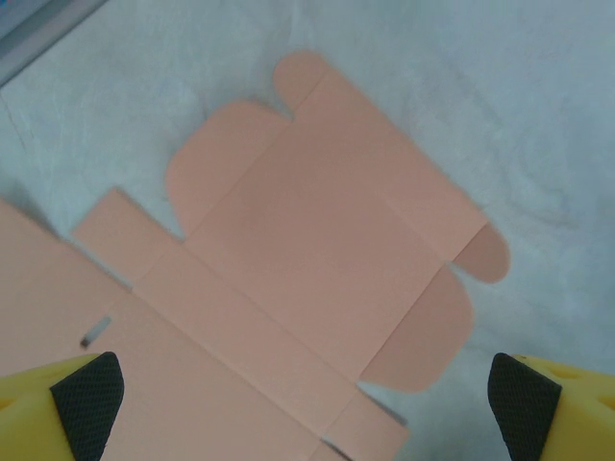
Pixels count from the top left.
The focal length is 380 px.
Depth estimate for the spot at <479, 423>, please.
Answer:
Around 26.2 centimeters
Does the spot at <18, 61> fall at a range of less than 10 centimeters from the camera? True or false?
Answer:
False
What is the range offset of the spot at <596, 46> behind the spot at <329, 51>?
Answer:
Around 4.7 centimeters
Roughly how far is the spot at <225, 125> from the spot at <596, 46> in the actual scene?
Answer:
Around 29.4 centimeters
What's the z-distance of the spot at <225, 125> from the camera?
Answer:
Around 23.0 centimeters
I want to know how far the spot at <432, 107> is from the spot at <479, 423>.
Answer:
Around 22.3 centimeters
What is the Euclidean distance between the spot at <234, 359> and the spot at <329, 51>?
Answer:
Around 20.4 centimeters
